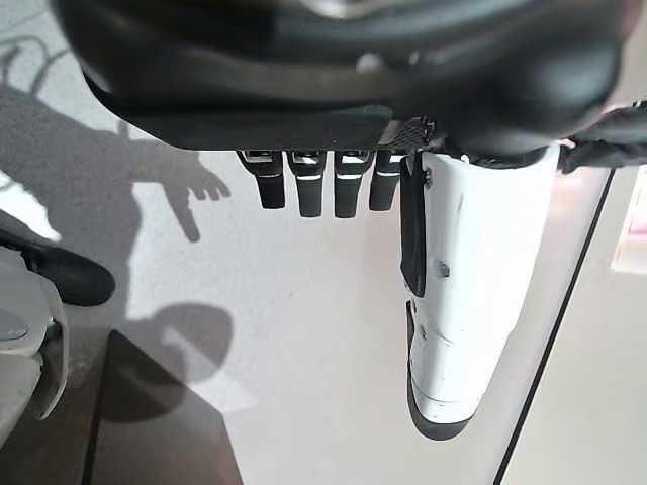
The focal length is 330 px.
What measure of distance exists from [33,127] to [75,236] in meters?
0.16

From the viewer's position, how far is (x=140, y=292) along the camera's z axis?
55.6 cm

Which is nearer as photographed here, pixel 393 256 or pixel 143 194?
pixel 143 194

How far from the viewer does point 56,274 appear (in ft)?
1.51

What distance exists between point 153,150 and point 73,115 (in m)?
0.11

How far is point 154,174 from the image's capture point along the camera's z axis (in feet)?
1.77

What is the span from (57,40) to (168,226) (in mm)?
295

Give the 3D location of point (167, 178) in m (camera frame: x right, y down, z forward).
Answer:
(-0.277, -0.099, 0.551)

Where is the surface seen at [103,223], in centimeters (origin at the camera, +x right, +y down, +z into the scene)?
(-35.7, -2.1, 51.3)

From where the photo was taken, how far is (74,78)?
1.534ft

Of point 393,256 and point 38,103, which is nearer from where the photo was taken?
point 38,103

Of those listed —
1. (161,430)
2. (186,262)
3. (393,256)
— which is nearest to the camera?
(161,430)

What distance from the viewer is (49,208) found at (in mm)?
474

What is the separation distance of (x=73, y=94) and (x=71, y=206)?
0.529 ft

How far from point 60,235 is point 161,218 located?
137 mm

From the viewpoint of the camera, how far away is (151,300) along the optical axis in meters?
0.57

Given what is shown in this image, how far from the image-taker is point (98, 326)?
529mm

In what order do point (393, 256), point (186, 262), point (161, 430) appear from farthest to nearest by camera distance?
1. point (393, 256)
2. point (186, 262)
3. point (161, 430)

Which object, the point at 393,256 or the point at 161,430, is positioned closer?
the point at 161,430

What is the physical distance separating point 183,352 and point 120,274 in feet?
0.60

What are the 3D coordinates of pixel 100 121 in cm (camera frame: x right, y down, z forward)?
(-34.8, -17.3, 49.2)

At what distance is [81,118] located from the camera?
0.48 m

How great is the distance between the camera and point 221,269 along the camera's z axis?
0.62 meters
